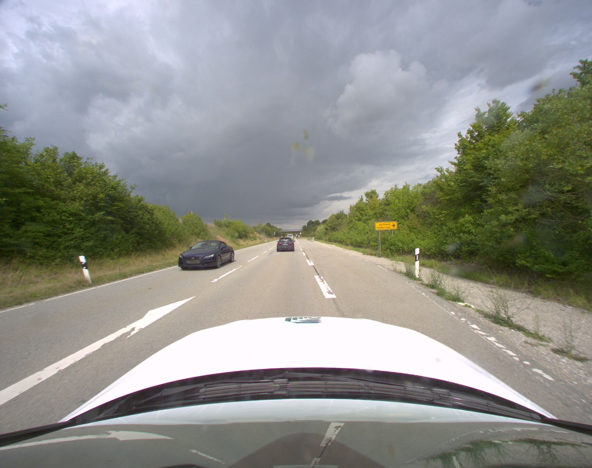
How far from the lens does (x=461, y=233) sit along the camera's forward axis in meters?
11.1

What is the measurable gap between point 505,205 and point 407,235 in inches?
384

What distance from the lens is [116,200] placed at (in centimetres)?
1362

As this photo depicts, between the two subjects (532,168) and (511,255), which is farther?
(511,255)

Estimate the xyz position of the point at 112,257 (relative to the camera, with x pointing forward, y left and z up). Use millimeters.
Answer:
(13028, 11048, -1464)

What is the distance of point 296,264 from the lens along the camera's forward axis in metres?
12.0

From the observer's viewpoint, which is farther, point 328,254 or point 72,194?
point 328,254

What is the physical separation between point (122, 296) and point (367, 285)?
22.4 ft

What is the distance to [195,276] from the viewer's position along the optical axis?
349 inches

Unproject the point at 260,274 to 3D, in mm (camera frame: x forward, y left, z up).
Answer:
(8917, 1588, -1671)

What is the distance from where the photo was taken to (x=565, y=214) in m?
6.30

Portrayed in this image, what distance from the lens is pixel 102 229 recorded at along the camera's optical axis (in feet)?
42.2

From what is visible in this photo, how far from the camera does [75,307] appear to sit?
16.8ft

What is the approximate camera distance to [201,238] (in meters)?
28.6

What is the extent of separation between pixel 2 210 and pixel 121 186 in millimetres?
6579

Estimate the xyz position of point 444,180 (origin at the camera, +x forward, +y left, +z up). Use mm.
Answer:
(17281, -11230, 4047)

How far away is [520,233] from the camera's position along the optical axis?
7305mm

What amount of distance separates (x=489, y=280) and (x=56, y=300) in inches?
513

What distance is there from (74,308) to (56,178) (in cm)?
1032

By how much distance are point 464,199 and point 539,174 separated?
596 centimetres

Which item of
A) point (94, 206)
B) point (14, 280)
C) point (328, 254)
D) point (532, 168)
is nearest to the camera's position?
point (532, 168)

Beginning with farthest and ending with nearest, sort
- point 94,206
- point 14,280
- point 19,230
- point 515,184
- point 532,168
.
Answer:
point 94,206, point 19,230, point 14,280, point 515,184, point 532,168

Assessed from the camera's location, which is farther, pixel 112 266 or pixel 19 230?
pixel 112 266
